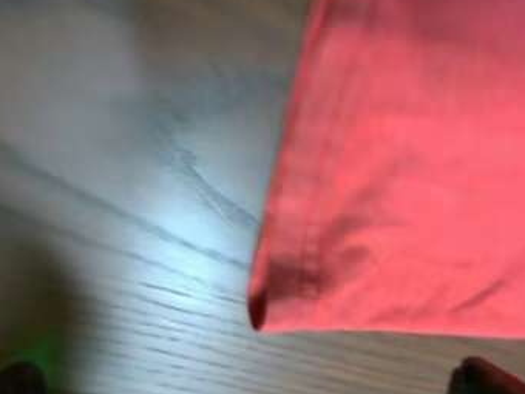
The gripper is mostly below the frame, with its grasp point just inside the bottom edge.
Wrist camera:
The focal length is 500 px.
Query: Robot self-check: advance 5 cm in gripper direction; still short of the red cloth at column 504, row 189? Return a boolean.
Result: true
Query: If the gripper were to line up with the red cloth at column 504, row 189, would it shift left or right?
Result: For the red cloth at column 504, row 189, it's right.
